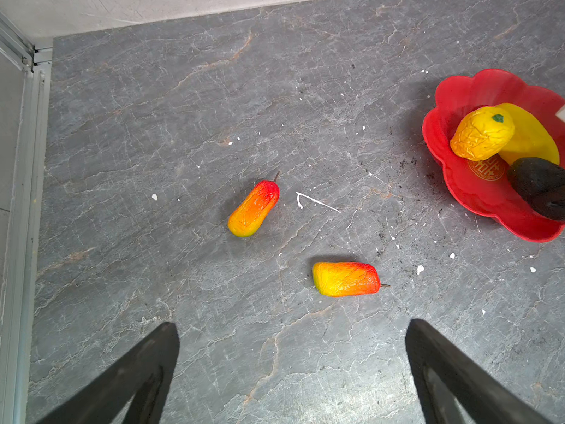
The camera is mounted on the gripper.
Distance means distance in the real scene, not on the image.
distance from the spot at (285, 51) to the spot at (267, 310) is roughly 41 centimeters
The z-distance from the camera to the spot at (285, 51) is 43 centimeters.
The range from the camera to the spot at (540, 345) is 29 centimeters.
